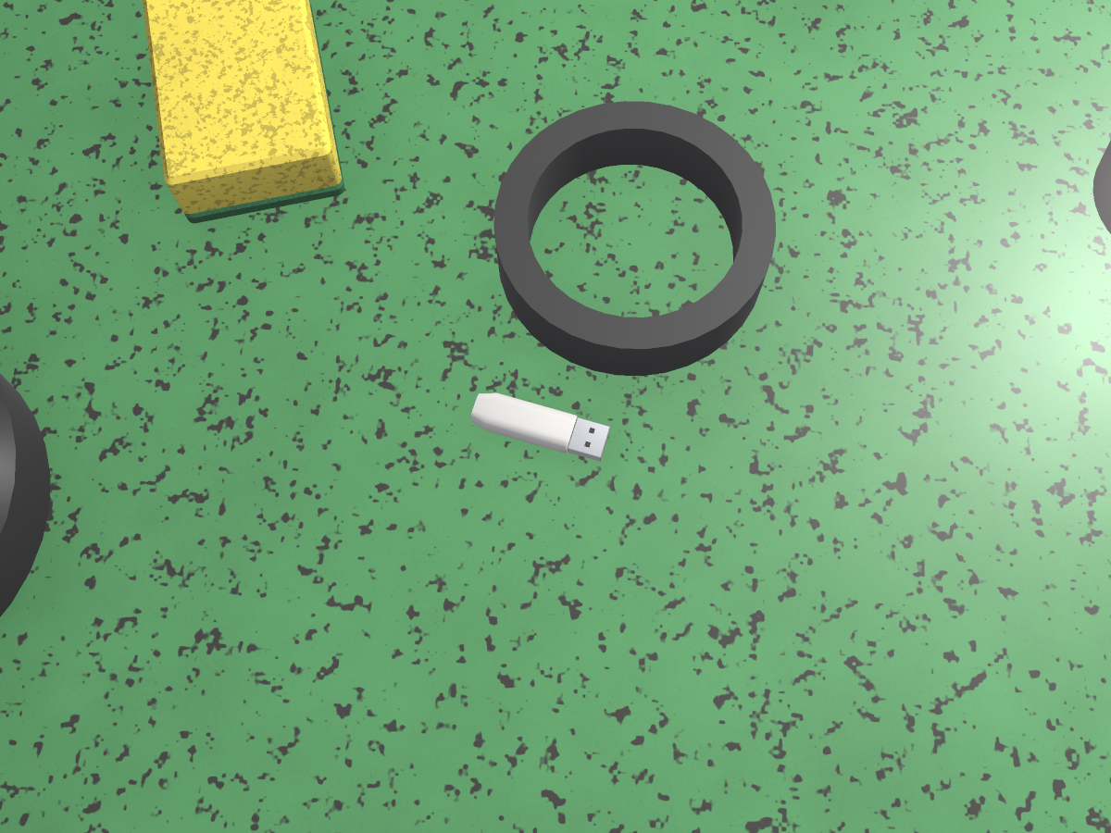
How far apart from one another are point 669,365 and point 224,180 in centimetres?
17.2

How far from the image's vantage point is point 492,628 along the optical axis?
0.387 meters

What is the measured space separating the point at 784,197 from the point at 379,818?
0.264 m

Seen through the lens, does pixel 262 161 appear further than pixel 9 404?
Yes

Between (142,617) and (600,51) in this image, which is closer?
(142,617)

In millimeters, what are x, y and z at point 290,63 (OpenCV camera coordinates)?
(-97, -130, 430)

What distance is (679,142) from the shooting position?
0.427m

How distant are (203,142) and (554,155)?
126mm

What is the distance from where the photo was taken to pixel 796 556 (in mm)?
395

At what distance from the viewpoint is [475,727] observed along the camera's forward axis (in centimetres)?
37.6

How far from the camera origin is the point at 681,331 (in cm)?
39.8

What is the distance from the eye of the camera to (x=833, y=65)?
1.521 feet

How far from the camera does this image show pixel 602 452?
0.402 meters

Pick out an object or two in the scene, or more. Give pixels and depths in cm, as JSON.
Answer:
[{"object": "plug", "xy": [540, 425], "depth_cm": 40.3}]

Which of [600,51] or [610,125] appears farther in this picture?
[600,51]

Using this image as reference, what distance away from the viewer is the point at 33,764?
0.373 metres

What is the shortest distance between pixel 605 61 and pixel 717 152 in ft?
0.242

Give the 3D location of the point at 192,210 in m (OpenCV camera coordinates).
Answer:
(-0.134, -0.076, 0.432)
